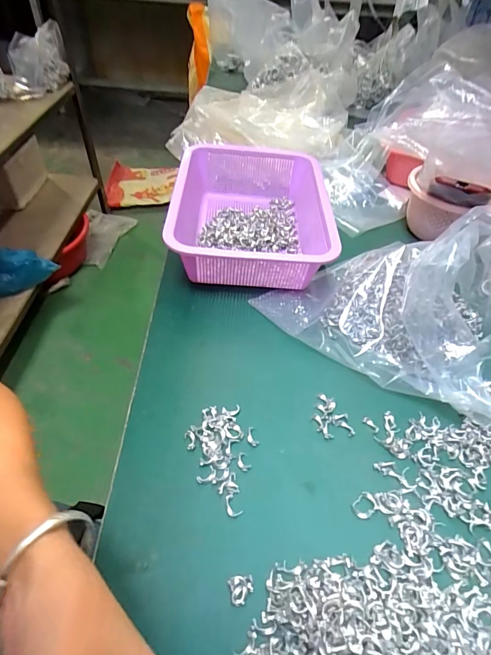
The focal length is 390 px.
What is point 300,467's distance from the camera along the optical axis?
1.225ft

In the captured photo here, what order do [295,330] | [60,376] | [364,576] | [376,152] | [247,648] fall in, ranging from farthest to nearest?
[60,376] → [376,152] → [295,330] → [364,576] → [247,648]

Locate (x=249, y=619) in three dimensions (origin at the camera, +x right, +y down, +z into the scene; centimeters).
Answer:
(0.3, 21.7, 28.8)

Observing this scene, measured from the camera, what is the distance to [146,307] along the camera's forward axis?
1.487 m

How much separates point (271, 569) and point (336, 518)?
0.240 ft

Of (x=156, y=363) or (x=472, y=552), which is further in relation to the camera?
(x=156, y=363)

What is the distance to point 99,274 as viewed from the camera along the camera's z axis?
156.8 centimetres

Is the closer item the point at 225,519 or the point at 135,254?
the point at 225,519

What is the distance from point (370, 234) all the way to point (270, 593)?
540 millimetres

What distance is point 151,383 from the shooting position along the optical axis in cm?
42.8

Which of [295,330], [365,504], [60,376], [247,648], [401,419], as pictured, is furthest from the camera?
[60,376]

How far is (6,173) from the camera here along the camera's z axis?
4.616 ft

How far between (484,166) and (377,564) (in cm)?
59.4

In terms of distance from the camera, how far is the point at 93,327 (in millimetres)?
1415

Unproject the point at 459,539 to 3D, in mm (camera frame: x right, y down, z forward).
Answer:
(186, 184, 337)

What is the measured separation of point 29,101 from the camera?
1.233 metres

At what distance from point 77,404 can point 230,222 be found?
0.874 metres

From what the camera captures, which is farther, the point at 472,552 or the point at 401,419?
the point at 401,419

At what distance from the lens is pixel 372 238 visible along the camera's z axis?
0.652 metres

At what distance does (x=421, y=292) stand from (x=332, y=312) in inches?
4.31

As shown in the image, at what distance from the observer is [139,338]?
54.07 inches

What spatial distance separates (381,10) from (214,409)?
185.0 centimetres

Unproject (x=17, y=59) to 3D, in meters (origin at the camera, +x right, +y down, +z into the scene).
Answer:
(-0.751, -0.882, 1.278)
